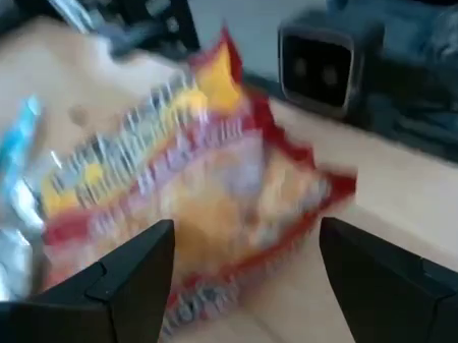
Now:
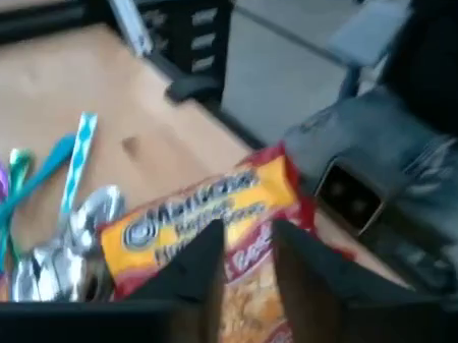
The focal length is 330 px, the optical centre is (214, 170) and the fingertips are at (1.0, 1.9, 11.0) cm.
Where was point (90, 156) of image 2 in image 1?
[36, 137]
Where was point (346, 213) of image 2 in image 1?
[320, 92]
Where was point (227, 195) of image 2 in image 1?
[162, 110]
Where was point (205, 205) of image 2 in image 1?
[137, 127]
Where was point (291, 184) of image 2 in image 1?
[237, 81]
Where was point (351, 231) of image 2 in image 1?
[335, 115]
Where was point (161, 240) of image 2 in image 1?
[86, 176]
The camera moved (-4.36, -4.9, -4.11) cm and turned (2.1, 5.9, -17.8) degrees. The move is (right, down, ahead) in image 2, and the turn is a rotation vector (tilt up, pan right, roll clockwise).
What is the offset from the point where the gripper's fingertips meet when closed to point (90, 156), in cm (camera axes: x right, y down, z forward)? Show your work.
Match in image 1: (36, 137)
Lens distortion: small
Without the rotation = (36, 137) rotated by (-2.1, -5.9, 17.8) degrees = (10, 86)
Disparity in x = 10 - 90 = -80 px
Pixels from centre = 10 - 214 = -204 px
Depth = (focal length × move right - pixels from centre × move ahead) / disparity = (330 × (-4.36) - (-204) × (-4.11)) / (-80) = (-1438.8 - 838.44) / (-80) = -2277.24 / (-80) = 28.5 cm
Right of the camera = (x - centre x) × depth / focal length = (90 - 214) × 28.5 / 330 = -10.7 cm
Down from the camera = (y - centre y) × depth / focal length = (156 - 170) × 28.5 / 330 = -1.2 cm
From the fingertips = (right, down, depth) - fingertips = (-10.7, -1.2, 28.5) - (1.0, 1.9, 11.0) = (-11.7, -3.1, 17.5) cm
Between the fingers? no
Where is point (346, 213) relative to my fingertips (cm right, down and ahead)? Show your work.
Match in image 1: (320, 92)
Lens distortion: small
Without the rotation = (320, 92) rotated by (-2.1, -5.9, 17.8) degrees = (300, 136)
Disparity in y = 136 - 213 = -77 px
Pixels from centre = 136 - 170 = -34 px
Depth = (focal length × move down - pixels from centre × move ahead) / disparity = (330 × (-4.9) - (-34) × (-4.11)) / (-77) = (-1617 - 139.74) / (-77) = -1756.74 / (-77) = 22.8 cm
Right of the camera = (x - centre x) × depth / focal length = (346 - 214) × 22.8 / 330 = 9.1 cm
Down from the camera = (y - centre y) × depth / focal length = (213 - 170) × 22.8 / 330 = 3.0 cm
From the fingertips = (right, down, depth) - fingertips = (9.1, 3.0, 22.8) - (1.0, 1.9, 11.0) = (8.1, 1.1, 11.8) cm
Between the fingers? no
